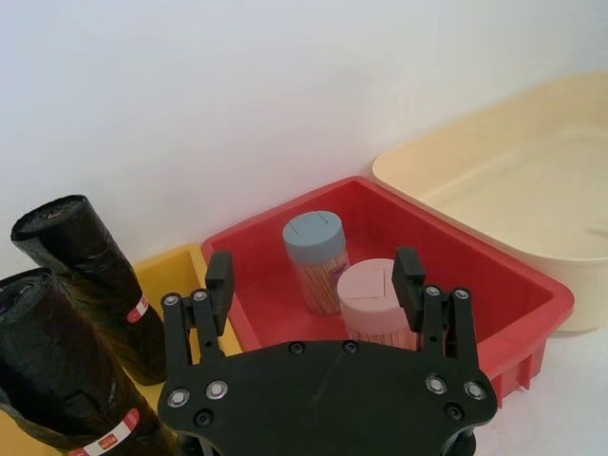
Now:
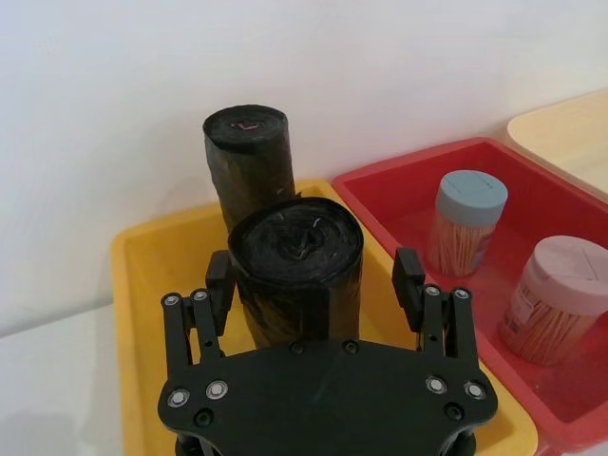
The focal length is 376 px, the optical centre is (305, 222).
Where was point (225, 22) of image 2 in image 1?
[75, 133]
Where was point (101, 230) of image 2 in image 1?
hidden
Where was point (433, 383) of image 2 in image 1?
on the gripper
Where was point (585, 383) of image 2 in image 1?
hidden
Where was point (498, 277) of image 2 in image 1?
hidden
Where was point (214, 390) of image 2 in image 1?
on the gripper
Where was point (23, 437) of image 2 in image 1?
out of view
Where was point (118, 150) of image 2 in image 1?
[3, 250]
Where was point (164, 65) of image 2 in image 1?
[30, 175]
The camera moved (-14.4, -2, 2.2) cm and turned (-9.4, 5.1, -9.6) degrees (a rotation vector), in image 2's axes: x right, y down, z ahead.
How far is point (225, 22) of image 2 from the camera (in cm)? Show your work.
Match in image 1: (75, 133)
Lens distortion: small
Corrected for the turn = (75, 133) rotated by (9.4, -5.1, 9.6) degrees = (35, 11)
Shift in x = 35 − 225 = -190 px
Pixels from centre = 35 − 305 = -270 px
Depth = (focal length × move right − pixels from centre × move ahead) ÷ shift = (376 × (-14.4) − (-270) × 2.2) ÷ (-190) = (-5414.4 − (-594)) ÷ (-190) = -4820.4 ÷ (-190) = 25.4 cm
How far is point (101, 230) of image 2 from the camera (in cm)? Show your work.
Match in image 1: hidden, so can't triangulate
Depth ≈ 28.1 cm
